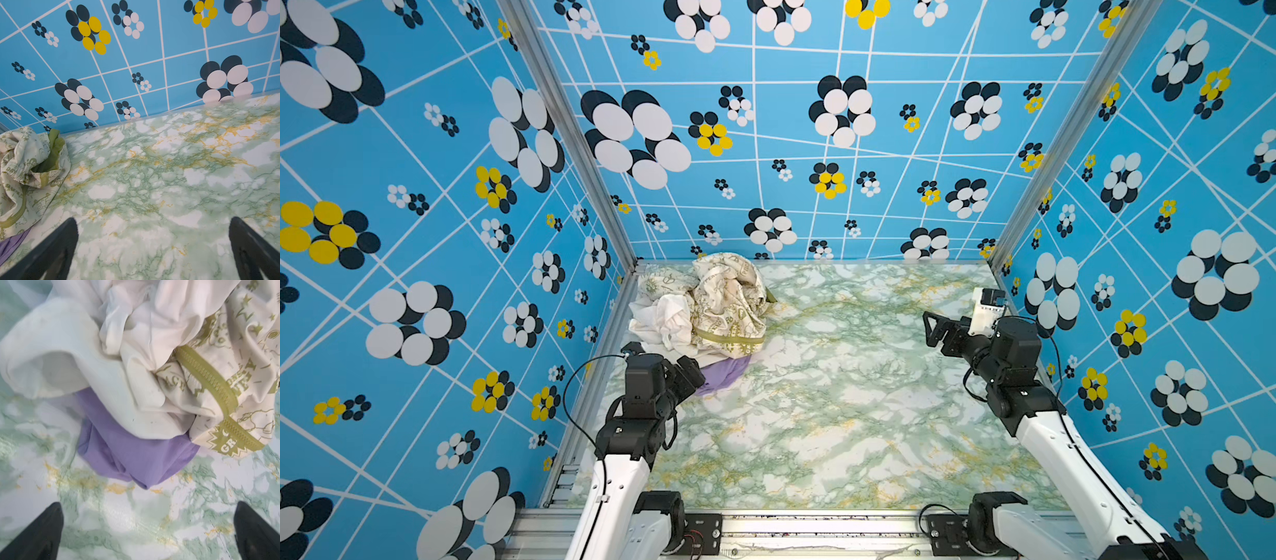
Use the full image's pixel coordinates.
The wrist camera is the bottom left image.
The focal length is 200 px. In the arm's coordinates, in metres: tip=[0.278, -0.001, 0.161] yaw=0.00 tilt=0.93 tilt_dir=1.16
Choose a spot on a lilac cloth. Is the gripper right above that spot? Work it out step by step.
Lilac cloth: at (137, 455)
Spot straight below the gripper: (79, 495)
Gap right in the picture ≈ 0.046 m
Gap up in the picture ≈ 0.038 m
Picture right, in the arm's axes = (cos(yaw), sin(yaw)) = (cos(0.00), sin(0.00)) = (1.000, 0.000)
Picture up, in the arm's axes = (-sin(yaw), cos(yaw)) = (0.000, 1.000)
Move = gap right · picture right + gap up · picture up = 0.046 · (1.000, 0.000) + 0.038 · (0.000, 1.000) = (0.046, 0.038) m
Target = tip + move = (0.278, -0.001) + (0.046, 0.038) = (0.324, 0.037) m
Length of the move = √(0.046² + 0.038²) = 0.060 m
Lined up (within 0.02 m)? 0.060 ≥ 0.02, so no
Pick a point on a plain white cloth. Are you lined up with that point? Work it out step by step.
Plain white cloth: at (128, 298)
Spot straight below the gripper: (79, 495)
Gap right in the picture ≈ -0.001 m
Gap up in the picture ≈ 0.153 m
Picture right, in the arm's axes = (cos(yaw), sin(yaw)) = (cos(0.00), sin(0.00)) = (1.000, 0.000)
Picture up, in the arm's axes = (-sin(yaw), cos(yaw)) = (0.000, 1.000)
Move = gap right · picture right + gap up · picture up = -0.001 · (1.000, 0.000) + 0.153 · (0.000, 1.000) = (-0.001, 0.153) m
Target = tip + move = (0.278, -0.001) + (-0.001, 0.153) = (0.277, 0.152) m
Length of the move = √((-0.001)² + 0.153²) = 0.153 m
Lined up (within 0.02 m)? 0.153 ≥ 0.02, so no
